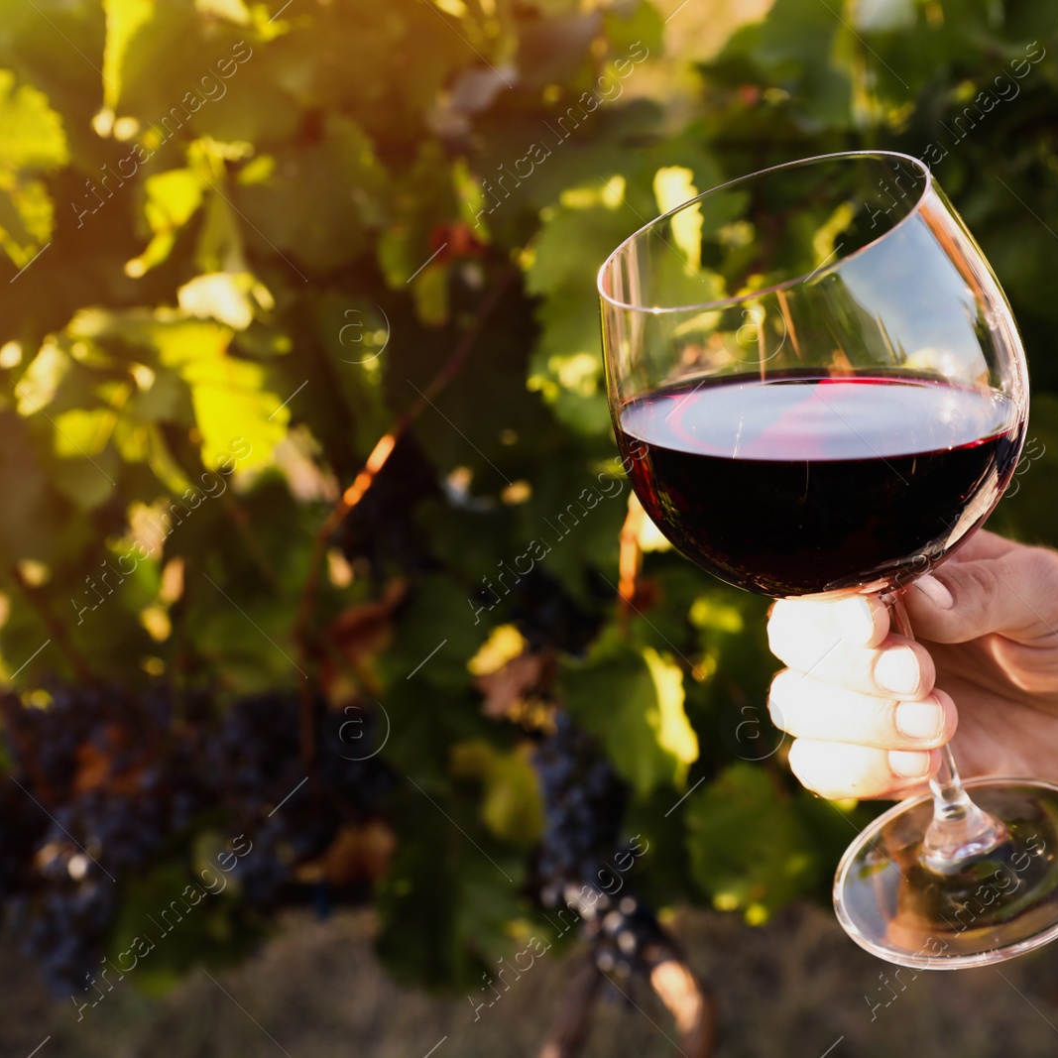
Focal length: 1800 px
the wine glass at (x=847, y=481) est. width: 9.4 cm
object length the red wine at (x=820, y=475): 9.4 cm
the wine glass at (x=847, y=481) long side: 20.8 cm
